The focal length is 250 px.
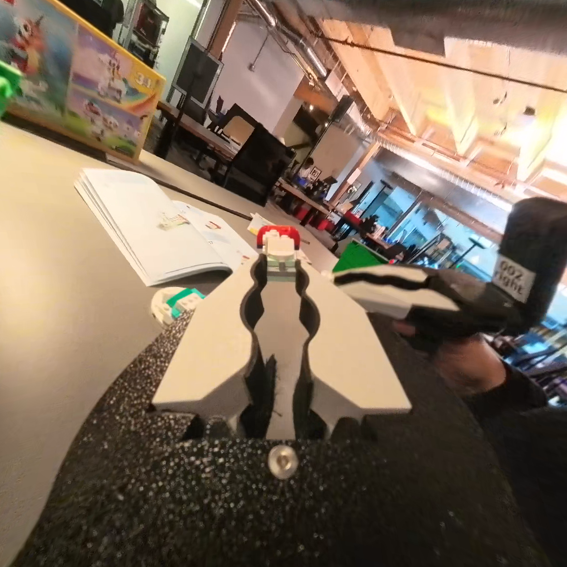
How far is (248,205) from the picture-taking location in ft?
2.368

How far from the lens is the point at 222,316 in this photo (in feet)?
0.300

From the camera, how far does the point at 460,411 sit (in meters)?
0.063

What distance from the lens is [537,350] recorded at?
175.55 inches

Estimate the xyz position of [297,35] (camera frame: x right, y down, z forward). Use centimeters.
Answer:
(23.4, -474.6, 489.9)

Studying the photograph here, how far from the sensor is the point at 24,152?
274 mm

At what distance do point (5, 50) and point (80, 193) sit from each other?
19.5cm

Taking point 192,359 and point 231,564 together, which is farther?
point 192,359

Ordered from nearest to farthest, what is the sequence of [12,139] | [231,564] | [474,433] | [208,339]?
[231,564] → [474,433] → [208,339] → [12,139]

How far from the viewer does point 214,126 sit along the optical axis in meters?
4.341

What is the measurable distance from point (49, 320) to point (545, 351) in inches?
235.77

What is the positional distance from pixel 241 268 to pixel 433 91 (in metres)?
6.651

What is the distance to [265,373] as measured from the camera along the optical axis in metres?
0.230

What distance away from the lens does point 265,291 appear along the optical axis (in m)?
0.361

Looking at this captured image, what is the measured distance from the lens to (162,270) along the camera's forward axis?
0.243 meters

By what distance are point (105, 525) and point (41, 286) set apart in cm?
18.7

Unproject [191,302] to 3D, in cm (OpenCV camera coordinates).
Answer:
(-8.1, 1.7, 21.8)

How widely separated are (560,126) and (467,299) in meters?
5.626

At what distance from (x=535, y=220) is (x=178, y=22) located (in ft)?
22.753

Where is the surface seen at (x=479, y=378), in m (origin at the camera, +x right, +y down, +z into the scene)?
(0.178, 0.088, 0.232)

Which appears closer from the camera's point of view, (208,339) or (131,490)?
(131,490)

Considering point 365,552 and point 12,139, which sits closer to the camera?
point 365,552

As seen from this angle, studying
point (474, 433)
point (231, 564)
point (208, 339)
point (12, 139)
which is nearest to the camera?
point (231, 564)
